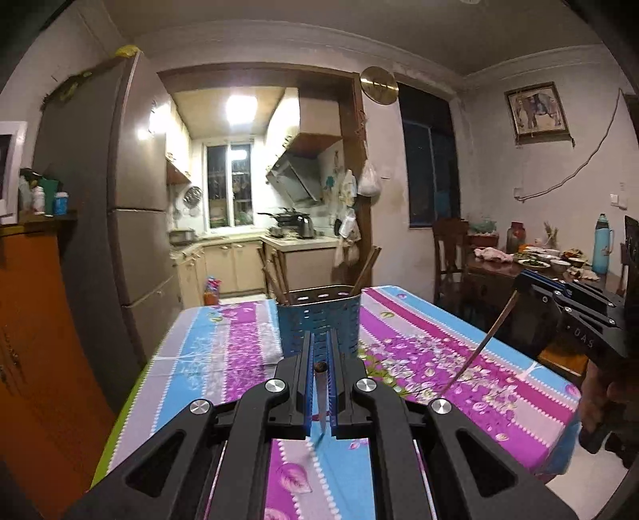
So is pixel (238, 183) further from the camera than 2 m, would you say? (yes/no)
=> yes
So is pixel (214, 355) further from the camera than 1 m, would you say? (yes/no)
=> no
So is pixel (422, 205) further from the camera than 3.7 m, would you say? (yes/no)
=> no
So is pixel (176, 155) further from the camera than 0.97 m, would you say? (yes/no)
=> yes
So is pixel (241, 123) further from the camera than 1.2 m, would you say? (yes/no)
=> yes
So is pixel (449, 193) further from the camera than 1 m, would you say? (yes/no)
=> yes
